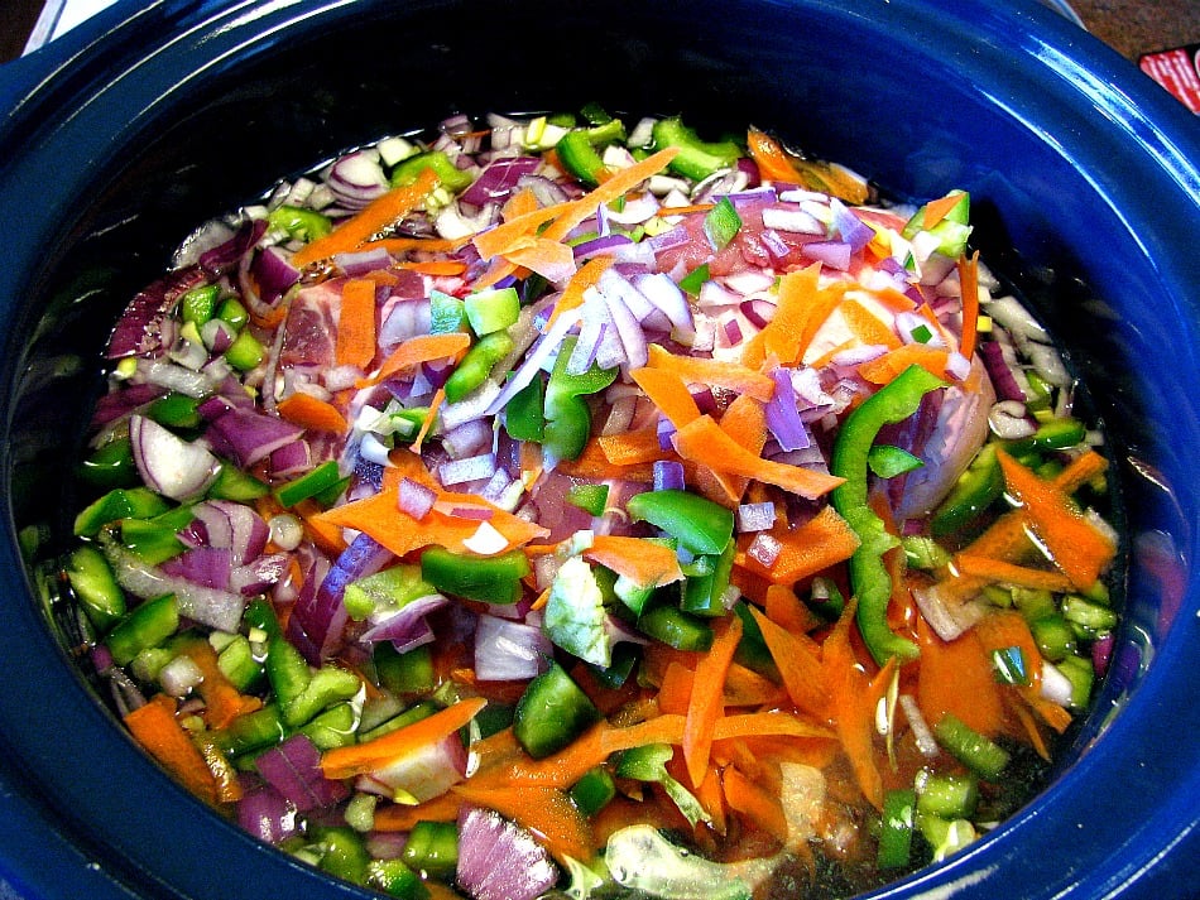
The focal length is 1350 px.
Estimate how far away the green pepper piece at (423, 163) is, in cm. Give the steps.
Edges: (392, 169), (472, 177)
True size ≈ 2.1 cm
Size in the image = √((472 - 392)² + (177 - 169)²) = 80 px
Depth = focal length × true size / size in the image = 1350 × 2.1 / 80 = 35.4 cm
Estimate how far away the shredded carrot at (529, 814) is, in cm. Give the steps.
Edges: (465, 783), (590, 859)
True size ≈ 2.8 cm
Size in the image = √((590 - 465)² + (859 - 783)²) = 146 px
Depth = focal length × true size / size in the image = 1350 × 2.8 / 146 = 25.9 cm
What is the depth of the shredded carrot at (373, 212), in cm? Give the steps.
Edges: (297, 268), (437, 176)
True size ≈ 4.2 cm
Size in the image = √((437 - 297)² + (268 - 176)²) = 168 px
Depth = focal length × true size / size in the image = 1350 × 4.2 / 168 = 33.8 cm
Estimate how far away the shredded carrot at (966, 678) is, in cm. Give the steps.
Edges: (920, 619), (1000, 733)
True size ≈ 2.9 cm
Size in the image = √((1000 - 920)² + (733 - 619)²) = 139 px
Depth = focal length × true size / size in the image = 1350 × 2.9 / 139 = 28.2 cm
